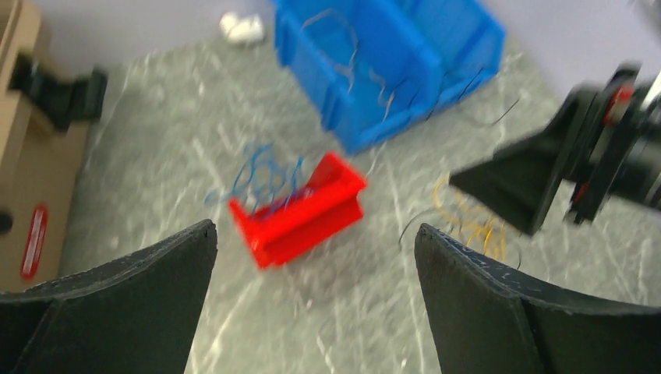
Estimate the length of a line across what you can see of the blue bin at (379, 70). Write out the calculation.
Actual span ≈ 32.4 cm
Edges: (295, 76), (492, 76)
Span in the image = 492 - 295 = 197 px
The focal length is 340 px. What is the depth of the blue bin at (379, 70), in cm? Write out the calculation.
Distance from the camera = focal length × actual span / span in the image = 340 × 32.4 / 197 = 55.9 cm
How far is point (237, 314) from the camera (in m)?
0.417
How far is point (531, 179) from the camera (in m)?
0.229
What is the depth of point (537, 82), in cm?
64.7
